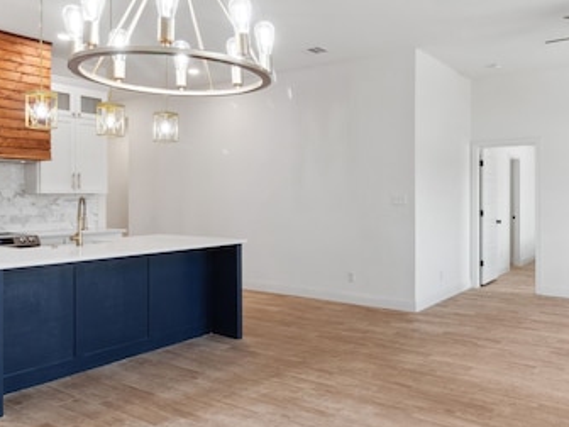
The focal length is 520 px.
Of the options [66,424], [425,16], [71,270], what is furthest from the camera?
[425,16]

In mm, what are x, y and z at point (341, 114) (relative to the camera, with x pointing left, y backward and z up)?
(-718, -6366, 1223)

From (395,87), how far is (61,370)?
436cm

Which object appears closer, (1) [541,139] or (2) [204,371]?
(2) [204,371]

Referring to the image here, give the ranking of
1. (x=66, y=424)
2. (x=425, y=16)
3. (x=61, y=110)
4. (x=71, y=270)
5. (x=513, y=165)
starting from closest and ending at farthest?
(x=66, y=424)
(x=71, y=270)
(x=425, y=16)
(x=61, y=110)
(x=513, y=165)

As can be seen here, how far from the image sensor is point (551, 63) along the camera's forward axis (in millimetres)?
6220

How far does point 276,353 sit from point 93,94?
13.5 ft

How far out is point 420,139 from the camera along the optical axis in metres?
5.86

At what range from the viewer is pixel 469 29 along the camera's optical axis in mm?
5029

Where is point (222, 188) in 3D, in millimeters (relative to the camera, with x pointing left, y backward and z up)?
(869, -7632, 357)

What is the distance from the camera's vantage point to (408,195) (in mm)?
5795

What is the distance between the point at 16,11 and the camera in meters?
4.90

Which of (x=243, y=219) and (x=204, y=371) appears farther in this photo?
(x=243, y=219)

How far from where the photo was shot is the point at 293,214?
22.5 ft

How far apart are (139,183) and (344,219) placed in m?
3.96

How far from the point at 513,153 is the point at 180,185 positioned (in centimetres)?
590

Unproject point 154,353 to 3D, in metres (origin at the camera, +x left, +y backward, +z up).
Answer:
(1.07, -4.48, -1.18)

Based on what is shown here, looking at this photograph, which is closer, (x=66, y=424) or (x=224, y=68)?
(x=66, y=424)

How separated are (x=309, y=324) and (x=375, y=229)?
57.6 inches

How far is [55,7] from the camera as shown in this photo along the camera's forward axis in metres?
4.80

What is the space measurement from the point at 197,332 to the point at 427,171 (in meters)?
3.17

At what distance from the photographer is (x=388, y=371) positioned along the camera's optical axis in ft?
12.7

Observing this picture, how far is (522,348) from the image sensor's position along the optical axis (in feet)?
14.4
